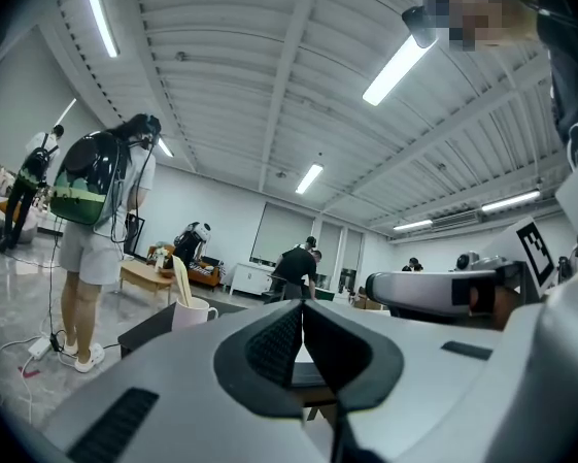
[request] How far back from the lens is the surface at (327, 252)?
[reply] Approximately 4.621 metres.
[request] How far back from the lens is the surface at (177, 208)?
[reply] Approximately 3.628 metres.
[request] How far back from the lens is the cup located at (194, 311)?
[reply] Approximately 0.313 metres.
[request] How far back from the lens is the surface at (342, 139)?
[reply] Approximately 2.025 metres.
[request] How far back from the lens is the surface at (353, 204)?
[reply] Approximately 3.840 metres.
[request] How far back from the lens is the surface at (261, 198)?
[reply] Approximately 4.304 metres.
